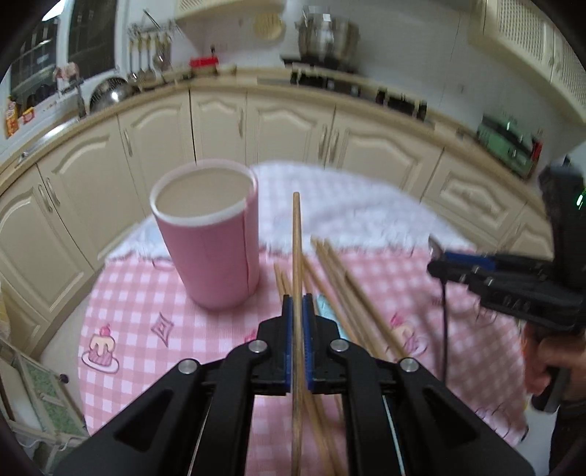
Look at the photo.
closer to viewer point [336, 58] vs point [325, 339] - Point [325, 339]
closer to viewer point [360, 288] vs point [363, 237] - Point [360, 288]
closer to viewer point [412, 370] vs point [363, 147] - Point [412, 370]
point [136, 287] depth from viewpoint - 199 mm
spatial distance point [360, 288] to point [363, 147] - 674 mm
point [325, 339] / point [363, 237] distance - 221 mm
